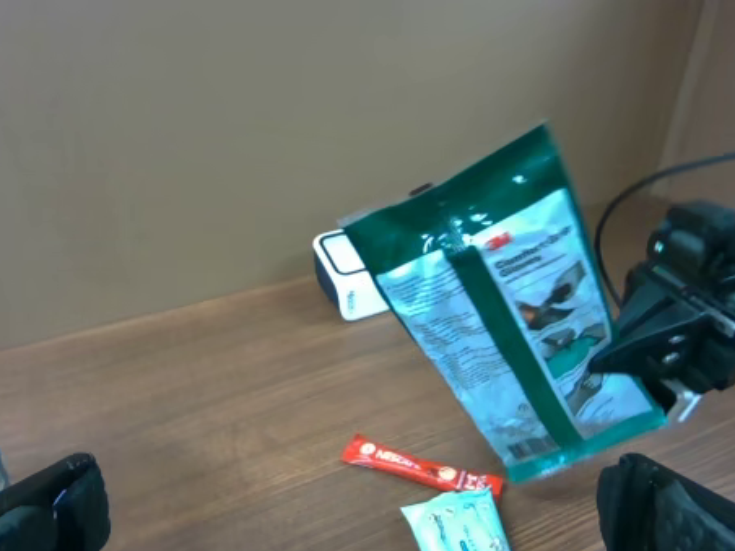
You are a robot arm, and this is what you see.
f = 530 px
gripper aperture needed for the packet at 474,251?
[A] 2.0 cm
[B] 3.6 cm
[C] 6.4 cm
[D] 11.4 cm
D
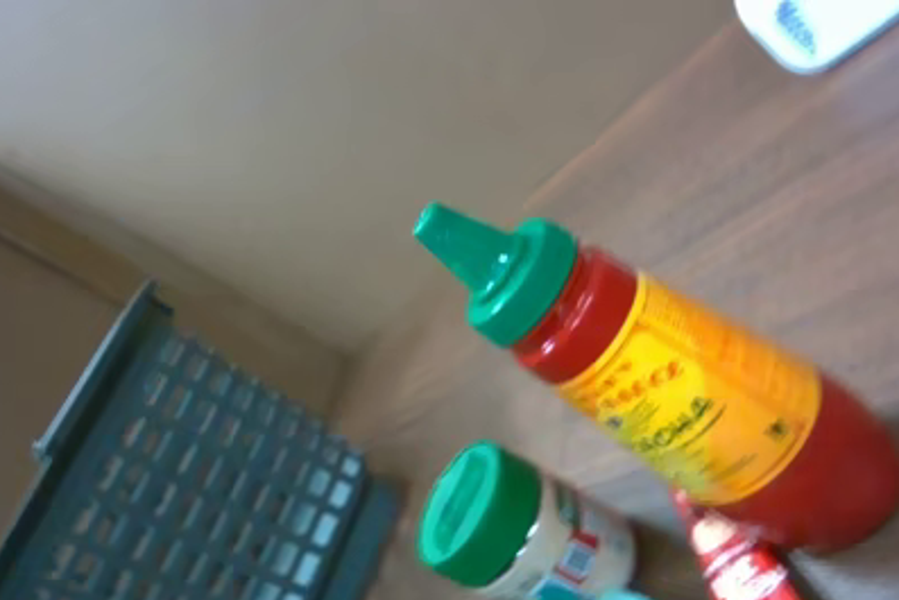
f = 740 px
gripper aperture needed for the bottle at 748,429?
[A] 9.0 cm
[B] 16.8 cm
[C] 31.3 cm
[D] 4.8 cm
D
